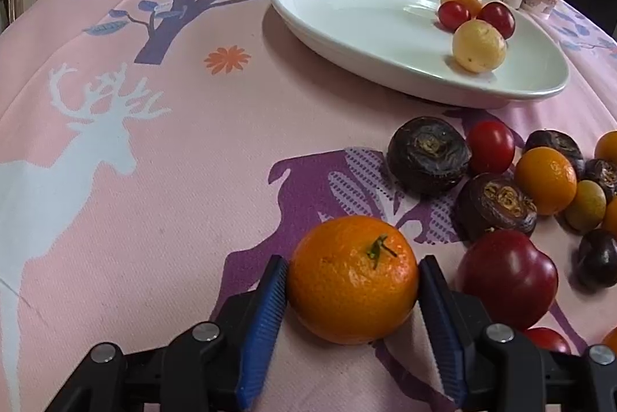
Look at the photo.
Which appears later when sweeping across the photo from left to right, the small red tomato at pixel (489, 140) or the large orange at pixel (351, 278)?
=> the small red tomato
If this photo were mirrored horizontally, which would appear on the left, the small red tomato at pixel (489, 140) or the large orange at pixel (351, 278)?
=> the small red tomato
